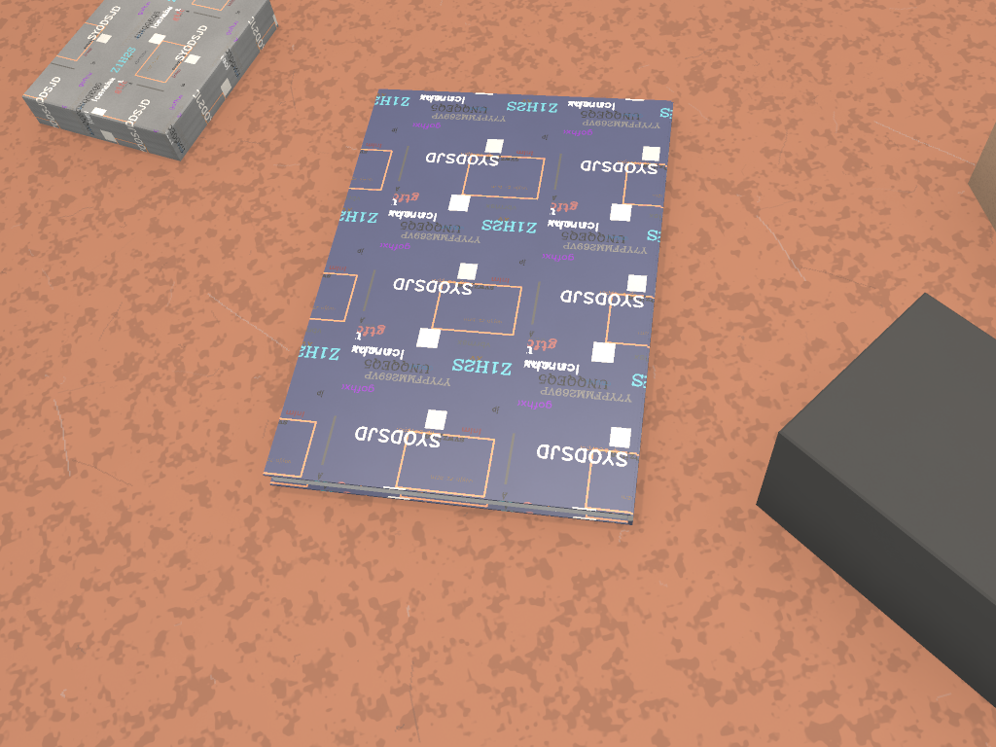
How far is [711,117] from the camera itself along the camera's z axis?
20.34 inches

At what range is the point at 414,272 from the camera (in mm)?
470

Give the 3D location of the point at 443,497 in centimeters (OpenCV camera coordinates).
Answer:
(-2.3, 5.2, 41.9)

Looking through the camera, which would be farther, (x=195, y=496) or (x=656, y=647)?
(x=195, y=496)

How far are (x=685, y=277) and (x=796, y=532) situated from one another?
13.4 cm

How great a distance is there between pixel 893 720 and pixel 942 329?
0.469 feet

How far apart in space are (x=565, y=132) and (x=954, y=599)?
289 millimetres

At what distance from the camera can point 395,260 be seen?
0.475m

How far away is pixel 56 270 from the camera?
0.507 m

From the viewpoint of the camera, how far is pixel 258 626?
40.1 centimetres

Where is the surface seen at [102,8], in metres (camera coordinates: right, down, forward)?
(-0.229, -0.212, 0.577)

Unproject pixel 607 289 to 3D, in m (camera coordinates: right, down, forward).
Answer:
(0.050, -0.038, 0.455)

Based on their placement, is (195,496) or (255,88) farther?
(255,88)

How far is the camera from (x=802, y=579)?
38.9 cm

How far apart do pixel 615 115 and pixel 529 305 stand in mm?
124

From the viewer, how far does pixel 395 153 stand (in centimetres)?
51.1

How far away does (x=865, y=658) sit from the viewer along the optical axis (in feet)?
1.218

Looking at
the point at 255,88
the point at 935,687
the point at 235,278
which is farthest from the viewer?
the point at 255,88

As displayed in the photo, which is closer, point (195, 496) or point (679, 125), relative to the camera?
point (195, 496)

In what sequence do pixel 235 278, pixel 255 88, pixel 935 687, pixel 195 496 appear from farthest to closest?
pixel 255 88, pixel 235 278, pixel 195 496, pixel 935 687

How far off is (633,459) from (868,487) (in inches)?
3.99

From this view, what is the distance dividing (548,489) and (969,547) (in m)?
0.157

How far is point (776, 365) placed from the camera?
438 millimetres
